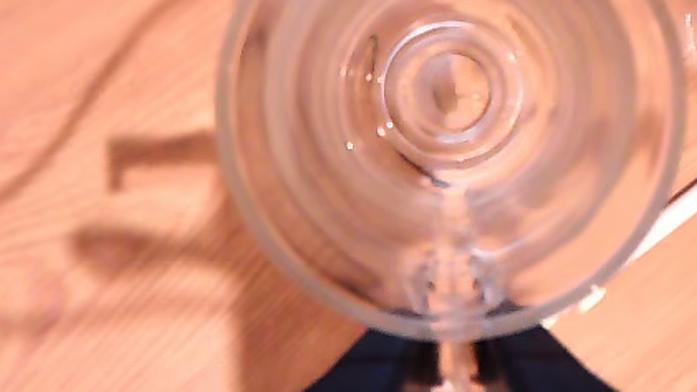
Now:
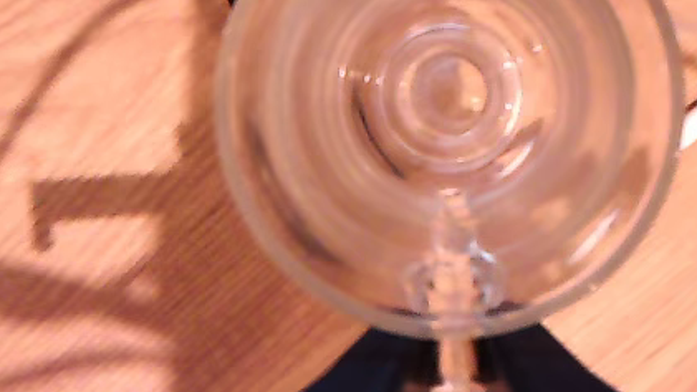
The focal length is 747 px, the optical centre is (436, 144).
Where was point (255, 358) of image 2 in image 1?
hidden
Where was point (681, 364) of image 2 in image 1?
[696, 390]
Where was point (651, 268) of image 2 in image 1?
[671, 309]
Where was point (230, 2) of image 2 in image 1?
hidden
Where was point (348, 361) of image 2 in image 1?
on the gripper
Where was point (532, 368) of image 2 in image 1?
on the gripper
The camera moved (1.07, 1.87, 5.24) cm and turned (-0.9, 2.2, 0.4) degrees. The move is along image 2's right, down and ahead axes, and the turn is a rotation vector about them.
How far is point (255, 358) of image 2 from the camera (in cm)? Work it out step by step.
Match in image 1: hidden, so can't triangulate
Estimated depth ≈ 22.3 cm
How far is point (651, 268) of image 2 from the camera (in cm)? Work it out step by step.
Match in image 1: (671, 309)
Lens distortion: small
Corrected for the turn = (671, 309) rotated by (0.9, -2.2, -0.4) degrees = (640, 293)
Parallax in y = 293 - 268 = 25 px
Pixels from centre = 293 - 144 = 149 px
Depth = (focal length · move down - pixels from centre · move ahead) / parallax = (747 · 1.87 - 149 · 5.24) / 25 = (1396.89 - 780.76) / 25 = 616.13 / 25 = 24.6 cm
